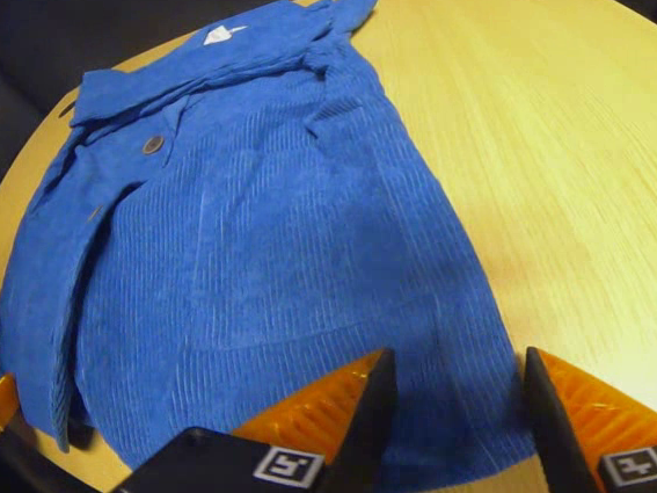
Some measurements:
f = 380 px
[request] what depth is point (x=569, y=459) at
[reply] 6 centimetres.
[request] what depth is point (x=605, y=401) at
[reply] 8 centimetres.
[request] what depth is point (x=501, y=284) at
[reply] 16 centimetres.
[request] what depth is point (x=642, y=38) at
[reply] 25 centimetres.
[request] what depth is point (x=297, y=440) at
[reply] 9 centimetres.
[request] what depth is point (x=623, y=403) at
[reply] 8 centimetres.
[request] In this image, is point (x=185, y=287) over 30 centimetres away from the camera?
[reply] No.
[request] Distance between point (x=185, y=287) and point (x=297, y=440) please
[reply] 14 centimetres.
